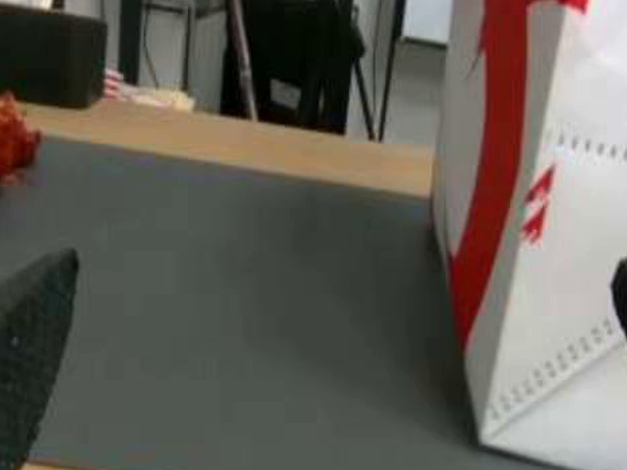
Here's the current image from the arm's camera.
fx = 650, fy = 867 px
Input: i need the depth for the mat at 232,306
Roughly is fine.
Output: approx. 34 centimeters
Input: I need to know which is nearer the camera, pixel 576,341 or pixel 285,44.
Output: pixel 576,341
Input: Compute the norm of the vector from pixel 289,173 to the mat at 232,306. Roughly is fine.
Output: approx. 27 centimeters
